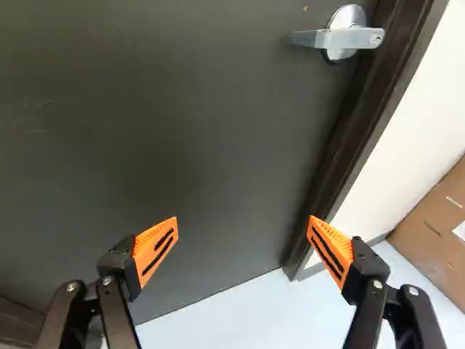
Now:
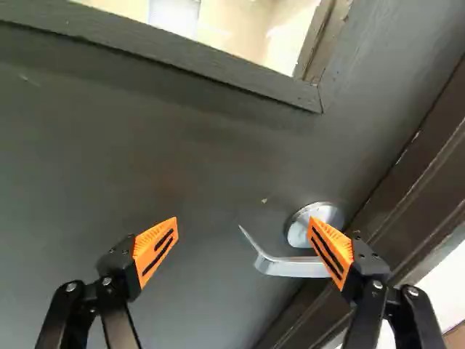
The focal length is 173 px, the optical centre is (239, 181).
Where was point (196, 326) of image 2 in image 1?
[265, 174]
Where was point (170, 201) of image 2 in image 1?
[238, 22]
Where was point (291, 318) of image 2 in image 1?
[334, 147]
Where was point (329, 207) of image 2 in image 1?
[352, 6]
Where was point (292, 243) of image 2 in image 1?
[331, 57]
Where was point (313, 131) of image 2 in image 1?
out of view
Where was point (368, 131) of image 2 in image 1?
out of view
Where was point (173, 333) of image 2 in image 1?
[250, 185]
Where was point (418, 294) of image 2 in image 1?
on the gripper
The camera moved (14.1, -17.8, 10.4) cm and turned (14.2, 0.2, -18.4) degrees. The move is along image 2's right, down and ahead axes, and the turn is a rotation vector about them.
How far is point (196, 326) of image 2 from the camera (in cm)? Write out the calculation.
Same point in image 1: (265, 174)
Lens distortion: small
Corrected for the turn = (265, 174) rotated by (-14.2, -0.2, 18.4) degrees = (259, 225)
Shift in y = 225 - 326 = -101 px
Pixels from centre = 225 - 181 = 44 px
Depth = (focal length × move down - pixels from centre × move ahead) / shift = (173 × (-17.8) - 44 × 10.4) / (-101) = (-3079.4 - 457.6) / (-101) = -3537 / (-101) = 35.0 cm
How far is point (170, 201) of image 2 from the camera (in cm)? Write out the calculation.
Same point in image 1: (238, 22)
Lens distortion: small
Corrected for the turn = (238, 22) rotated by (-14.2, -0.2, 18.4) degrees = (274, 93)
Shift in y = 93 - 201 = -108 px
Pixels from centre = 93 - 181 = -88 px
Depth = (focal length × move down - pixels from centre × move ahead) / shift = (173 × (-17.8) - (-88) × 10.4) / (-108) = (-3079.4 - (-915.2)) / (-108) = -2164.2 / (-108) = 20.0 cm
